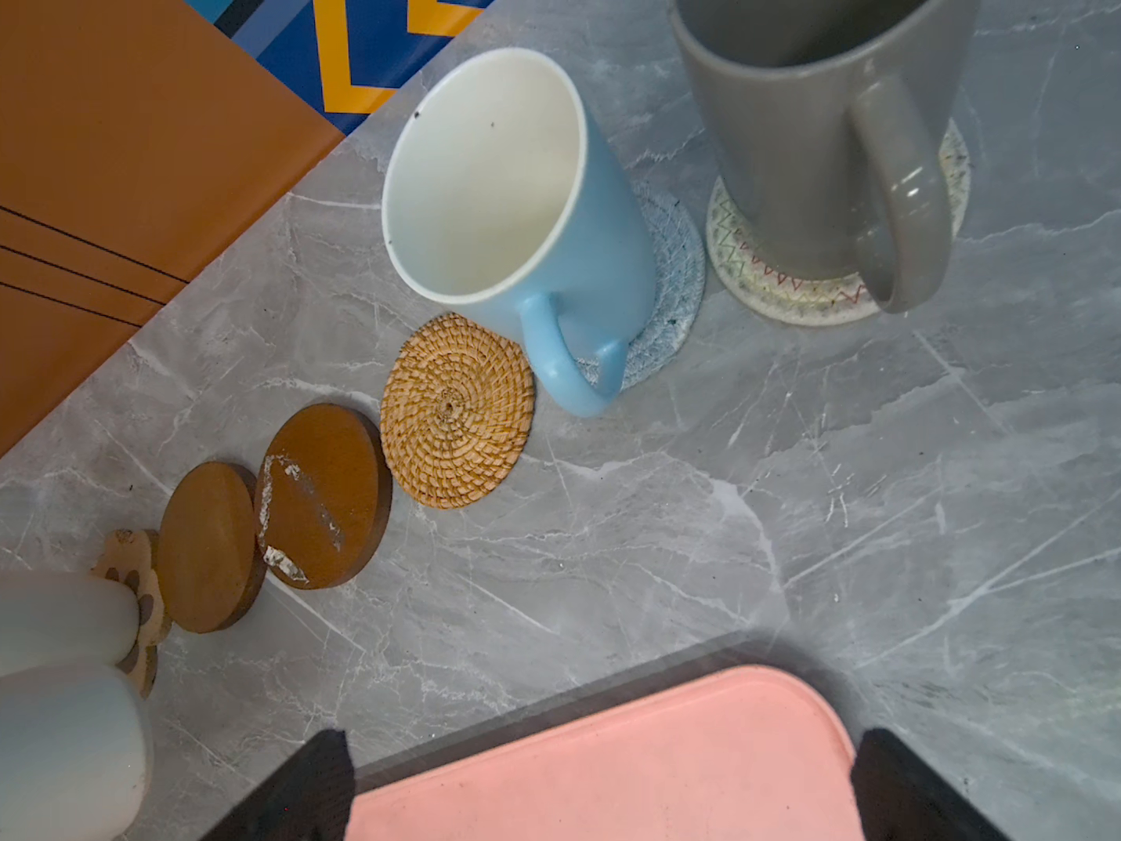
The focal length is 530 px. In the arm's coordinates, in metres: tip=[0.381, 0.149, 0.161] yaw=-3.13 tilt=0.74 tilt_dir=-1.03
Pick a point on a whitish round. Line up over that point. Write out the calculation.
Whitish round: pixel (779, 290)
Spot straight below the gripper: (749, 631)
Offset right in the image ≈ 0.020 m
Offset up in the image ≈ 0.140 m
Image right, in the arm's axes = (cos(yaw), sin(yaw)) = (cos(-3.13), sin(-3.13)) = (-1.000, -0.012)
Image up, in the arm's axes = (-sin(yaw), cos(yaw)) = (0.012, -1.000)
Move = offset right * image right + offset up * image up = 0.020 * (-1.000, -0.012) + 0.140 * (0.012, -1.000) = (-0.018, -0.140) m
Target = tip + move = (0.381, 0.149) + (-0.018, -0.140) = (0.363, 0.009) m
Distance to move = sqrt((-0.018)^2 + (-0.140)^2) = 0.141 m
Already lined up (within 0.02 m)? 0.141 >= 0.02, so no
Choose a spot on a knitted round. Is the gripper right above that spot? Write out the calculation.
Knitted round: pixel (670, 261)
Spot straight below the gripper: (749, 631)
Offset right in the image ≈ -0.030 m
Offset up in the image ≈ 0.163 m
Image right, in the arm's axes = (cos(yaw), sin(yaw)) = (cos(-3.13), sin(-3.13)) = (-1.000, -0.012)
Image up, in the arm's axes = (-sin(yaw), cos(yaw)) = (0.012, -1.000)
Move = offset right * image right + offset up * image up = -0.030 * (-1.000, -0.012) + 0.163 * (0.012, -1.000) = (0.032, -0.163) m
Target = tip + move = (0.381, 0.149) + (0.032, -0.163) = (0.413, -0.014) m
Distance to move = sqrt(0.032^2 + (-0.163)^2) = 0.166 m
Lined up (within 0.02 m)? 0.166 >= 0.02, so no
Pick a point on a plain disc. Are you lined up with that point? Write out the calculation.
Plain disc: pixel (210, 545)
Spot straight below the gripper: (749, 631)
Offset right in the image ≈ -0.359 m
Offset up in the image ≈ 0.035 m
Image right, in the arm's axes = (cos(yaw), sin(yaw)) = (cos(-3.13), sin(-3.13)) = (-1.000, -0.012)
Image up, in the arm's axes = (-sin(yaw), cos(yaw)) = (0.012, -1.000)
Move = offset right * image right + offset up * image up = -0.359 * (-1.000, -0.012) + 0.035 * (0.012, -1.000) = (0.359, -0.031) m
Target = tip + move = (0.381, 0.149) + (0.359, -0.031) = (0.740, 0.118) m
Distance to move = sqrt(0.359^2 + (-0.031)^2) = 0.360 m
Lined up (within 0.02 m)? 0.360 >= 0.02, so no
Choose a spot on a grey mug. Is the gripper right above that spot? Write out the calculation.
Grey mug: pixel (795, 148)
Spot straight below the gripper: (749, 631)
Offset right in the image ≈ 0.035 m
Offset up in the image ≈ 0.138 m
Image right, in the arm's axes = (cos(yaw), sin(yaw)) = (cos(-3.13), sin(-3.13)) = (-1.000, -0.012)
Image up, in the arm's axes = (-sin(yaw), cos(yaw)) = (0.012, -1.000)
Move = offset right * image right + offset up * image up = 0.035 * (-1.000, -0.012) + 0.138 * (0.012, -1.000) = (-0.033, -0.138) m
Target = tip + move = (0.381, 0.149) + (-0.033, -0.138) = (0.348, 0.011) m
Distance to move = sqrt((-0.033)^2 + (-0.138)^2) = 0.142 m
Lined up (within 0.02 m)? 0.142 >= 0.02, so no
